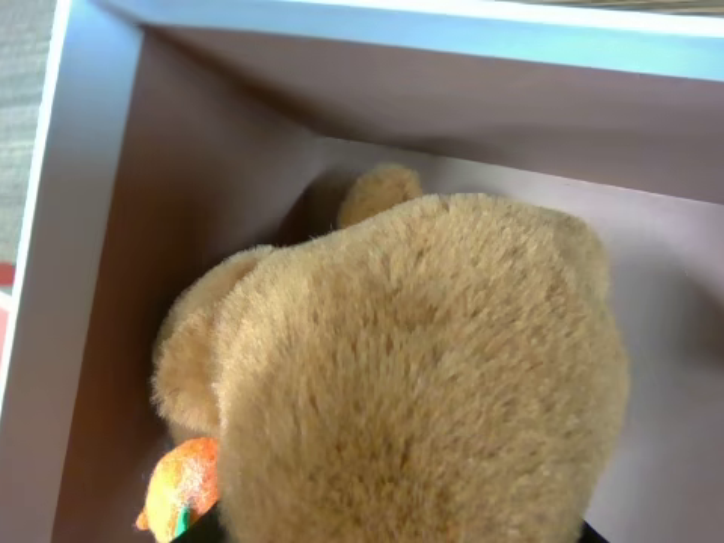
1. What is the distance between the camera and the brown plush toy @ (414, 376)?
0.070 m
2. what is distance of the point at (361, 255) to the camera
0.078 m
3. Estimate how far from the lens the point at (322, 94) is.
0.111 m
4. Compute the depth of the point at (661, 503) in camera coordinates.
0.129 m
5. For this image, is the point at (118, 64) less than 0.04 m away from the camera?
No
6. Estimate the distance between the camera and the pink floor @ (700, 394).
0.126 m
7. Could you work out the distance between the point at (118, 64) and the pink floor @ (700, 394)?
0.155 m
